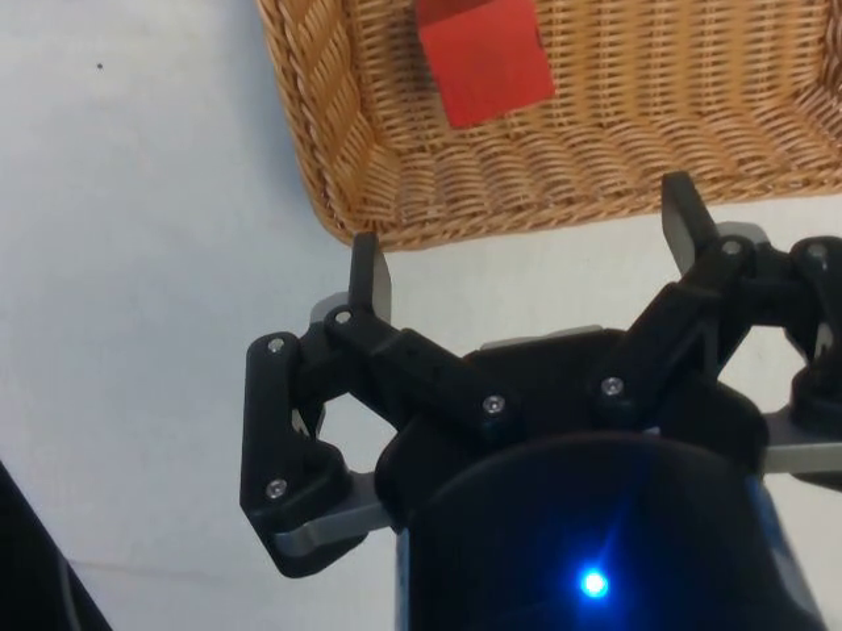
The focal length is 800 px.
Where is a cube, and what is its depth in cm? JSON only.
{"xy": [483, 55], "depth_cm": 34.9}
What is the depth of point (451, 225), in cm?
40.1
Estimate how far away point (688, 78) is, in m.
0.419
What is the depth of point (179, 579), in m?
0.677
